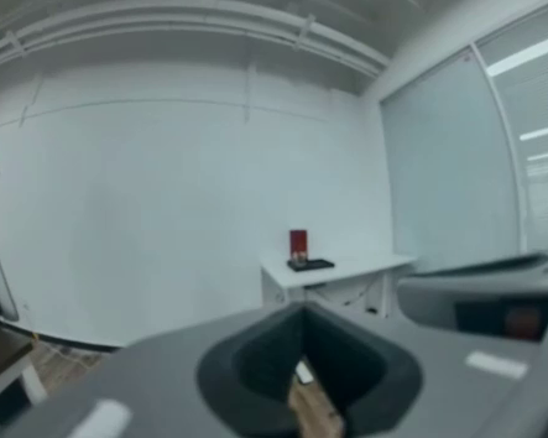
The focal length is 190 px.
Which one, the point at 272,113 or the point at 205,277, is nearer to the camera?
the point at 205,277

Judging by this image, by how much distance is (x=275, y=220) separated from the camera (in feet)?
5.05

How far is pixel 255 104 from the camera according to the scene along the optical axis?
1.52 meters

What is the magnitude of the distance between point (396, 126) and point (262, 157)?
1301 millimetres

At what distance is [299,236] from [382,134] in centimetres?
135.0

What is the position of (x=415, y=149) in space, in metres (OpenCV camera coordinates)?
(1.187, -0.597, 1.252)

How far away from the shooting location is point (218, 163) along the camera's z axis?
1433 mm

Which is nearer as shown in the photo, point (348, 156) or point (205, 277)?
point (205, 277)

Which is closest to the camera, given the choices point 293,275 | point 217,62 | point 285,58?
point 293,275

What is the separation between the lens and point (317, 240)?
1.64 meters

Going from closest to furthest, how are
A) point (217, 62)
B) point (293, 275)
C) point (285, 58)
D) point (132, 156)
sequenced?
point (293, 275) → point (132, 156) → point (217, 62) → point (285, 58)

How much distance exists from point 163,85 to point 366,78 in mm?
2141

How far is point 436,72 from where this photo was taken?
0.91 m

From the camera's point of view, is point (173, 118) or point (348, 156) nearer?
point (173, 118)

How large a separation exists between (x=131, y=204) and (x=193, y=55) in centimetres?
145.9

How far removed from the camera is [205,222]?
4.590ft

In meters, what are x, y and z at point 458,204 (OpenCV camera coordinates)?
(1.280, -0.088, 0.934)

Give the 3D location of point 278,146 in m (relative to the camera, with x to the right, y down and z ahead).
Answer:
(0.034, -0.635, 1.567)

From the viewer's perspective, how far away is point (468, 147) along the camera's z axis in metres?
0.82

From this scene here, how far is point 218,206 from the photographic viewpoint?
142.8cm

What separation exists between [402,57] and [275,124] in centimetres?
145.7

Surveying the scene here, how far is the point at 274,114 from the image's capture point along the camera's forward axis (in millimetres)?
1562

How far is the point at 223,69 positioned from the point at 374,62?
1564mm
